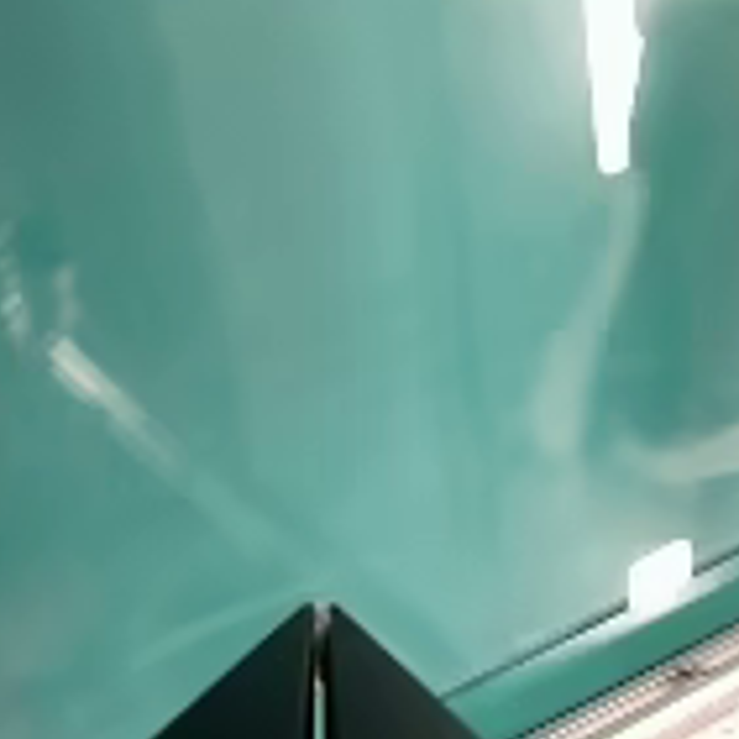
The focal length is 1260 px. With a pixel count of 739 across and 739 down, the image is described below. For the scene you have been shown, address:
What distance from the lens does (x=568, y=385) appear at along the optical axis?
0.361 meters

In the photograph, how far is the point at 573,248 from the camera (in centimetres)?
34.6

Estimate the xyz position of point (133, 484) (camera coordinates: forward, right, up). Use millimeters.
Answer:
(302, -57, -28)

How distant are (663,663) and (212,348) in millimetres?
206

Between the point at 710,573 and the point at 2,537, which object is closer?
the point at 2,537

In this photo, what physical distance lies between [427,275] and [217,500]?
78 mm

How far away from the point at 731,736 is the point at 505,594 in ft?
0.386

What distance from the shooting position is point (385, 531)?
345 mm

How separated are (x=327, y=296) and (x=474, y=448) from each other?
0.069 m

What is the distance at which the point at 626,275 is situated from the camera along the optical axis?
0.358 metres

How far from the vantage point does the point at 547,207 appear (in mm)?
337

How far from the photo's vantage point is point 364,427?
1.085 feet

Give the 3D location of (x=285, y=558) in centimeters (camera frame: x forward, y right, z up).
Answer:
(33.2, -2.2, -5.0)

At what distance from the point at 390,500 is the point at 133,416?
0.081 meters

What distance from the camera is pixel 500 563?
0.370 meters

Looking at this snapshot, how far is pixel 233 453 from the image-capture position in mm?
313

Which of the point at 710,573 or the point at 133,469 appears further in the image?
the point at 710,573

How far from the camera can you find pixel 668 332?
37.3 cm

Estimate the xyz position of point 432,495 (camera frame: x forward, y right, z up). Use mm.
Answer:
(349, 17, -35)

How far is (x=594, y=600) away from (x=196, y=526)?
14.3 centimetres
